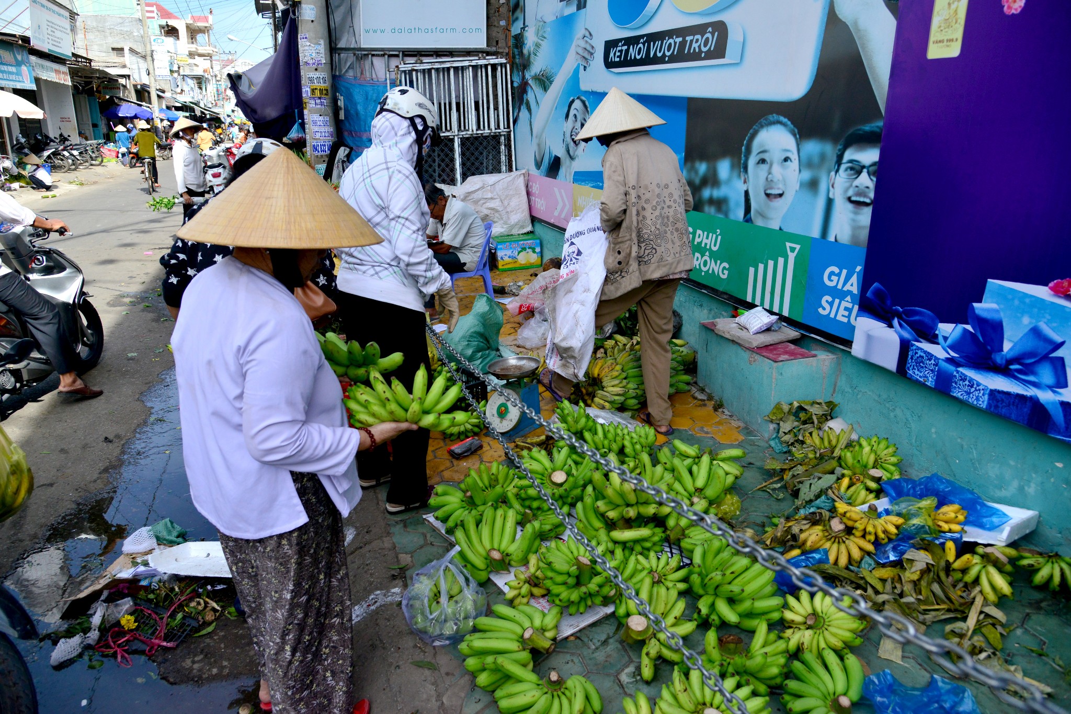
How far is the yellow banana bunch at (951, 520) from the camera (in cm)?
318.9
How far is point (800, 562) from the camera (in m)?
3.18
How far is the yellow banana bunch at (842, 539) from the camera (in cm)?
322.3
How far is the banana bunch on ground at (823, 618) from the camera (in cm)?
275.6
